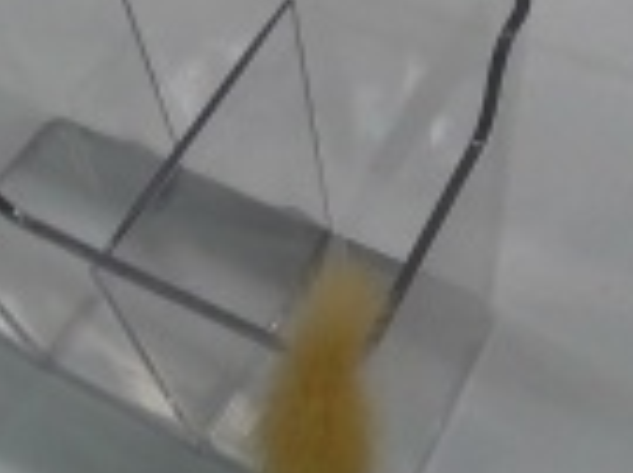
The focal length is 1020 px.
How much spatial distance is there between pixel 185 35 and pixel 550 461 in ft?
0.373

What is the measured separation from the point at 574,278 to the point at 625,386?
1.04 inches

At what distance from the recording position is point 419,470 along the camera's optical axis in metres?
0.213

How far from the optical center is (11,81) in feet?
0.611

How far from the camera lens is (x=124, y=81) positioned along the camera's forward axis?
216 mm

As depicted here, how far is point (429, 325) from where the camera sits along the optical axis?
172 mm

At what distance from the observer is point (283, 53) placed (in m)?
0.178

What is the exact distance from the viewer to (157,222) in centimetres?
16.2

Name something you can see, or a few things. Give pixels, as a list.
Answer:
- small yellow stick (325, 447)
- clear divided box (91, 110)

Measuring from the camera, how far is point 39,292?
0.577 feet

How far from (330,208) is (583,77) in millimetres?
78

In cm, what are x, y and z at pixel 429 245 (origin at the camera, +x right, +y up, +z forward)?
(1.5, -0.1, 14.1)

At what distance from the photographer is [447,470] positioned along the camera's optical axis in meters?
0.213

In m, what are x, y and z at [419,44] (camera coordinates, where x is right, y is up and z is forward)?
(0.017, 0.032, 0.169)
